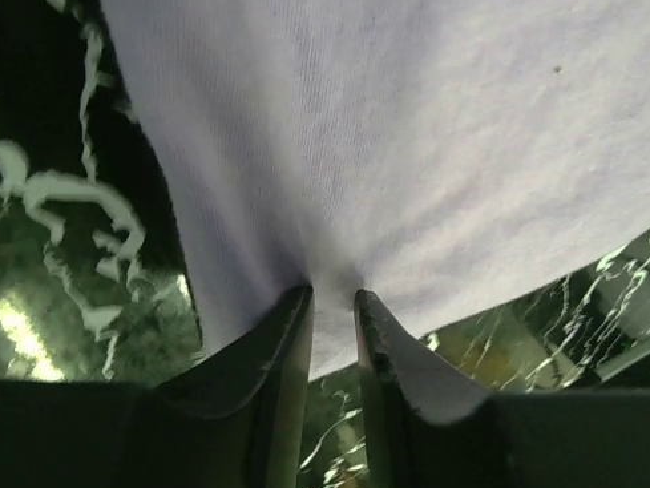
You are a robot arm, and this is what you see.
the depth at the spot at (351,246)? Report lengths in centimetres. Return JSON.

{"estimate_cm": 13.6}

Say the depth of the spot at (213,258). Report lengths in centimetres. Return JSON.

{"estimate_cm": 11.9}

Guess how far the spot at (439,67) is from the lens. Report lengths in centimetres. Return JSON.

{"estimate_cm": 11.1}

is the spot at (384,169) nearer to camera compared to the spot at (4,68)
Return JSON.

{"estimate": false}

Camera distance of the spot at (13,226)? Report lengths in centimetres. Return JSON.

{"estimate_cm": 9.8}

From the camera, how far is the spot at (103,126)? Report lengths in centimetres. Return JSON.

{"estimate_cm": 9.3}

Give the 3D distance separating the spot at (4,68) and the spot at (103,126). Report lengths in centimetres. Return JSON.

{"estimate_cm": 1.8}

